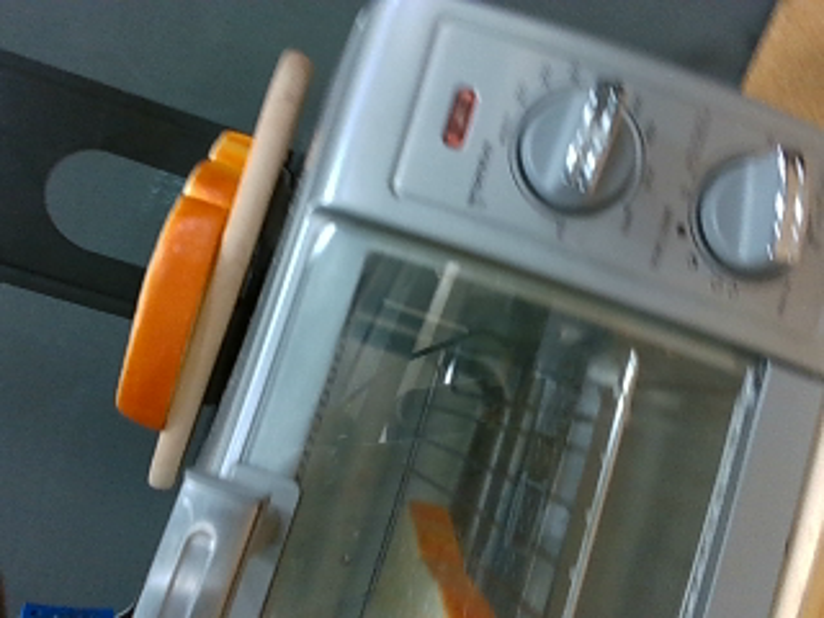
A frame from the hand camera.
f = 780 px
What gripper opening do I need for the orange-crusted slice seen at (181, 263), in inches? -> 0.8 inches
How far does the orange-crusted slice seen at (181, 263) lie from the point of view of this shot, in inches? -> 11.2 inches
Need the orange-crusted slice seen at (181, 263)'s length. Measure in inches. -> 3.5 inches
